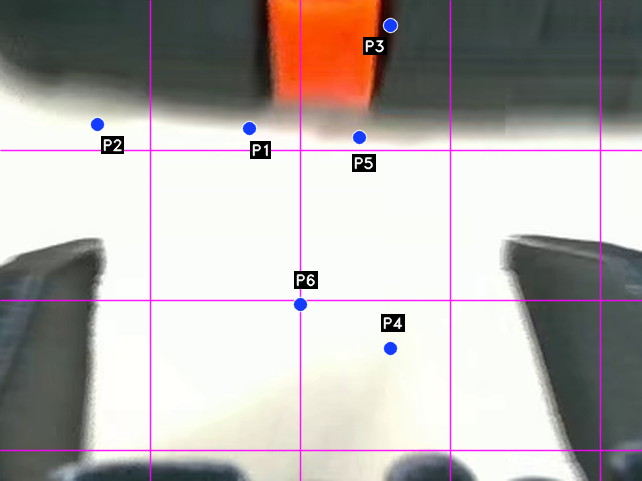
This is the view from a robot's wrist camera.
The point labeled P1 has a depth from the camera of 22 centimeters.
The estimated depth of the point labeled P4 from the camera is 17 centimeters.
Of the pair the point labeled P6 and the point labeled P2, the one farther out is the point labeled P2.
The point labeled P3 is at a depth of 20 centimeters.
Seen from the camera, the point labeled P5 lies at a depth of 22 centimeters.
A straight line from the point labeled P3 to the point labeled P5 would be 4 centimeters long.
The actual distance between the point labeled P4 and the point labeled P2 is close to 11 centimeters.
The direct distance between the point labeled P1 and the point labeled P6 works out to 7 centimeters.
